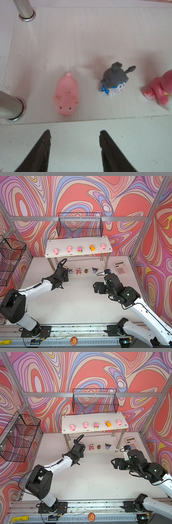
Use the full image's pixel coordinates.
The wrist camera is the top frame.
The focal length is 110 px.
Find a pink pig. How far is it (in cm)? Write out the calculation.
Position in the image: (67, 94)
Endpoints: (54, 94), (78, 93)
Size in pixels = sqrt((78 - 54)^2 + (94 - 93)^2) = 24 px
Physical size ≈ 3.0 cm
Distance = focal length * physical size / size in pixels = 110 * 3.0 / 24 = 13.8 cm
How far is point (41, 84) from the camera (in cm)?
16.1
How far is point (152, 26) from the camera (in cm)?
21.2
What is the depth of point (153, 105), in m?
0.159
